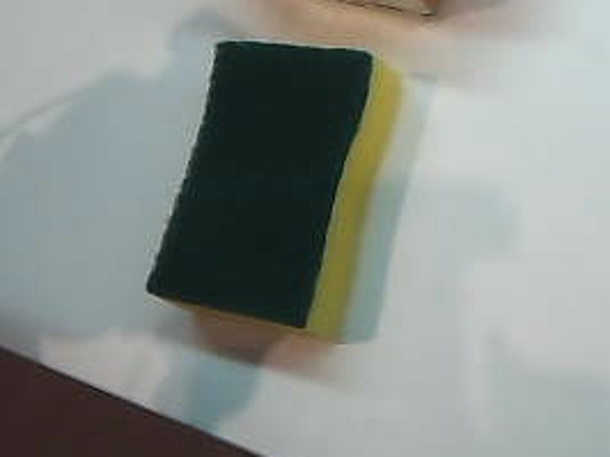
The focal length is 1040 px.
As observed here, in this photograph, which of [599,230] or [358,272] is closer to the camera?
[599,230]

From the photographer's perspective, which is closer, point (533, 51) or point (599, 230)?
point (599, 230)

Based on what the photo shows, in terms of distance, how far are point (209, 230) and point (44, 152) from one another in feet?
0.421

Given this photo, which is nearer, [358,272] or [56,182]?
[358,272]

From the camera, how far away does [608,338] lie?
33.5cm

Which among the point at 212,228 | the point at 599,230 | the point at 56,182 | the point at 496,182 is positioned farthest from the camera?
the point at 56,182

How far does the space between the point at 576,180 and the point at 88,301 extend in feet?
0.701

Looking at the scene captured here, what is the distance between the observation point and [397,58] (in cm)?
40.3

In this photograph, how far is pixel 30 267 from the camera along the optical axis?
47.5cm

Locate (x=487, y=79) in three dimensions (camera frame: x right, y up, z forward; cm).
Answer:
(6.7, 5.5, 38.0)

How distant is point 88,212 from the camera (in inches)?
18.34

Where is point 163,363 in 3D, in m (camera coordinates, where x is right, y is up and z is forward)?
(-0.054, -0.053, 0.426)

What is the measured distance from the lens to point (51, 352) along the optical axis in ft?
1.498

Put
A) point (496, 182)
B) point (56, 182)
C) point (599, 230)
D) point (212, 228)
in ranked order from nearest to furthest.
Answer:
point (599, 230), point (496, 182), point (212, 228), point (56, 182)

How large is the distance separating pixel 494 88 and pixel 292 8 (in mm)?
103

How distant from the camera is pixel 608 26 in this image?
1.179 feet

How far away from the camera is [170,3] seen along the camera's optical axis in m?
0.471

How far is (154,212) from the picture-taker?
44.7cm

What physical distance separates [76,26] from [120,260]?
120 mm

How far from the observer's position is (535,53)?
1.220ft

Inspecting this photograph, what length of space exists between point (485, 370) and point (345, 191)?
80mm

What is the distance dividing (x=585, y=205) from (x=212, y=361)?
158mm

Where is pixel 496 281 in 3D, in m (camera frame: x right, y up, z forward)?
(0.067, -0.019, 0.360)
